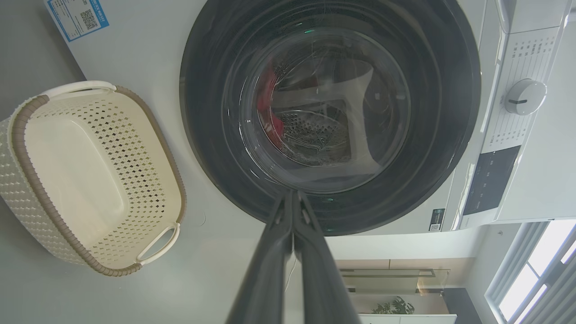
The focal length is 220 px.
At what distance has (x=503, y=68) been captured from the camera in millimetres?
249

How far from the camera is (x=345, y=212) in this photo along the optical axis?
0.369 metres

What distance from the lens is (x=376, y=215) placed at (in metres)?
0.353

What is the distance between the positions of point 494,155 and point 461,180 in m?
0.055

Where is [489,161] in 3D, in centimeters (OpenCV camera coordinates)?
(29.3, 0.3, 31.1)

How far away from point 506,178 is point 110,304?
2.516 ft

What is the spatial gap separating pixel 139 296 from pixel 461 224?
71.6 centimetres

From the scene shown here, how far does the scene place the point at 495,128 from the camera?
0.925 ft

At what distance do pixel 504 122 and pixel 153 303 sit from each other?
2.665ft

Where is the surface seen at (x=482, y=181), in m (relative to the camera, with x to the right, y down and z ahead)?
(0.299, 0.034, 0.331)

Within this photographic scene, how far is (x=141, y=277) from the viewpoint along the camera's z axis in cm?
53.2

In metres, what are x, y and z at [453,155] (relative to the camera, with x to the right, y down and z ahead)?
(0.216, -0.006, 0.283)

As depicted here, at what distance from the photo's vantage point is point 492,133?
0.941 feet

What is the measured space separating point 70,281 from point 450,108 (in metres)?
0.661

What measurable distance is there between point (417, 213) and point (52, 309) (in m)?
0.630

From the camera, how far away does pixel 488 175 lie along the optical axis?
1.062 ft

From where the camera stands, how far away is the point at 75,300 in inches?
14.68

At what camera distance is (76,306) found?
372mm
